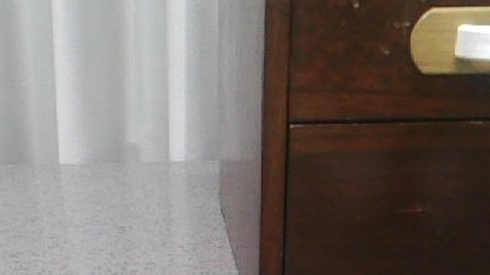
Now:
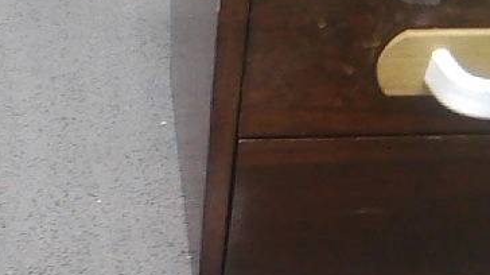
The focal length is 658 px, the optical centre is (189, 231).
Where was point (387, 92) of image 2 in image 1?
[422, 70]
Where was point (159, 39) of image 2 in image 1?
[208, 184]
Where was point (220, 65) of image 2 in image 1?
[270, 48]
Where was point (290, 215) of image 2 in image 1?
[345, 213]
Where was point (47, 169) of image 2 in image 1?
[105, 254]
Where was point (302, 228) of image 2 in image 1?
[359, 229]
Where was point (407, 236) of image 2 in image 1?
[467, 241]
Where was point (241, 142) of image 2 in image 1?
[292, 127]
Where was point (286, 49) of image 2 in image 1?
[328, 30]
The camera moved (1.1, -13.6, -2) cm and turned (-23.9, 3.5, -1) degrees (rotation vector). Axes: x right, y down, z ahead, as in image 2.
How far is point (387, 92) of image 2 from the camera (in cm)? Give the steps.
Match in image 1: (422, 70)
Lens distortion: small
Corrected for the turn = (422, 70) rotated by (23.9, -3.5, 1) degrees = (429, -263)
Parallax in y = -263 - 92 = -355 px
Pixels from centre = -263 - 231 = -494 px
Depth = (focal length * move down - pixels from centre * move ahead) / parallax = (658 * (-13.6) - (-494) * (-2)) / (-355) = (-8948.8 - 988) / (-355) = -9936.8 / (-355) = 28.0 cm
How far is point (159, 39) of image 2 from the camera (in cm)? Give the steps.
Match in image 1: (208, 184)
Lens distortion: small
Corrected for the turn = (208, 184) rotated by (23.9, -3.5, 1) degrees = (171, -119)
Parallax in y = -119 - 39 = -158 px
Pixels from centre = -119 - 231 = -350 px
Depth = (focal length * move down - pixels from centre * move ahead) / parallax = (658 * (-13.6) - (-350) * (-2)) / (-158) = (-8948.8 - 700) / (-158) = -9648.8 / (-158) = 61.1 cm
